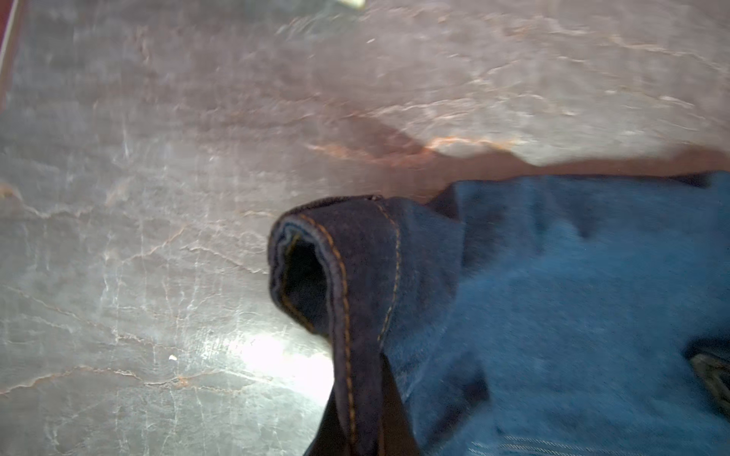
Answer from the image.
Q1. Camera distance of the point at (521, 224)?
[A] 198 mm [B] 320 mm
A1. A

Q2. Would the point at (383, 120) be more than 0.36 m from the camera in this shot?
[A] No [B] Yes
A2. A

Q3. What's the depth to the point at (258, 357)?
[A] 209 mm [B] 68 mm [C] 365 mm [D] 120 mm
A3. A

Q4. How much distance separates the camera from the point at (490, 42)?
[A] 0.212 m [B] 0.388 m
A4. A

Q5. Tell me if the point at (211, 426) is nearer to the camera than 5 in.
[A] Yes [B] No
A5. B

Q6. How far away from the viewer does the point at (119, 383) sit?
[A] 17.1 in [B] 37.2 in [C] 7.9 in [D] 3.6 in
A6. C

